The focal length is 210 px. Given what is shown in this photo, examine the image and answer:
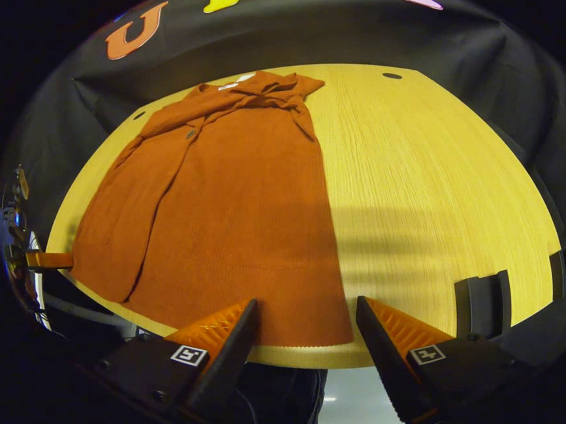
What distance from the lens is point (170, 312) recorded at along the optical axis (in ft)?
0.511

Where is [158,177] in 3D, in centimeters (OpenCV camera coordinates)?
(-19.0, -5.9, 27.4)

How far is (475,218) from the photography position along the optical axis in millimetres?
150

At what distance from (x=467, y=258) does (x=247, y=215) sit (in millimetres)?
220

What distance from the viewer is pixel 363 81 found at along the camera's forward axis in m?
0.378

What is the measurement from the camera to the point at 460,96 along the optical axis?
0.453 meters

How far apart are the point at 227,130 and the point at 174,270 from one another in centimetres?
25.0

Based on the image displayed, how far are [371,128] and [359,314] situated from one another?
0.870 ft

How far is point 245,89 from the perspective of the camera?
333 mm

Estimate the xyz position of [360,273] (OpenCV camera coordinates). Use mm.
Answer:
(61, 56, 151)

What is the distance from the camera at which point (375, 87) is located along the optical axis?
0.353 metres

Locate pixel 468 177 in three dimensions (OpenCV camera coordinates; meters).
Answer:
(0.227, -0.052, 0.181)

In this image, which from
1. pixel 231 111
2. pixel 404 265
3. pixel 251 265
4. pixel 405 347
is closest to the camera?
pixel 405 347

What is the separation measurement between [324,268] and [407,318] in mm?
80

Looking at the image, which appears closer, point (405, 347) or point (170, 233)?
point (405, 347)

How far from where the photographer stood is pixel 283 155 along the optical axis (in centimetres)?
24.9

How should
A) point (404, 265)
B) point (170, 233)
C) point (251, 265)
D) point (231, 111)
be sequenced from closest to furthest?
1. point (404, 265)
2. point (251, 265)
3. point (170, 233)
4. point (231, 111)

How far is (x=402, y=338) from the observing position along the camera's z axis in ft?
0.245

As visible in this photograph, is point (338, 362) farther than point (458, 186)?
No

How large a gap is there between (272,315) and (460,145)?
1.146ft

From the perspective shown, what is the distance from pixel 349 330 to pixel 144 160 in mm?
421

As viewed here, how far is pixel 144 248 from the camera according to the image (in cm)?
20.2

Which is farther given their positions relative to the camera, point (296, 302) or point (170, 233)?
point (170, 233)
